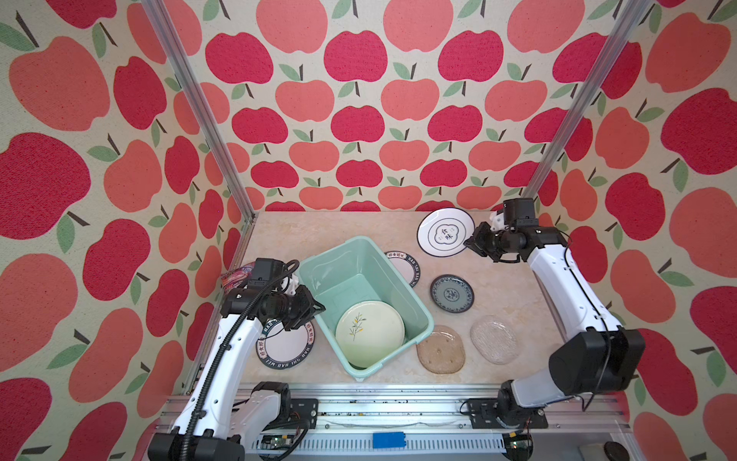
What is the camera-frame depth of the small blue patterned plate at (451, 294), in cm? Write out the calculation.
Actual size ≈ 14.3 cm
Opposite edges: (451, 274), (451, 313)
Size in pixels = 313 - 274 = 39 px
Focal length ≈ 280 px
Distance = focal length × actual size / size in pixels = 280 × 14.3 / 39 = 102.7 cm
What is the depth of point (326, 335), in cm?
68.6
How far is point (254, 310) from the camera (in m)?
0.499
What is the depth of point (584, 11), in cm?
73.2
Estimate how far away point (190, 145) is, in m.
0.882
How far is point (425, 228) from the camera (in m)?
0.924
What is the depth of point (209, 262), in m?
0.937
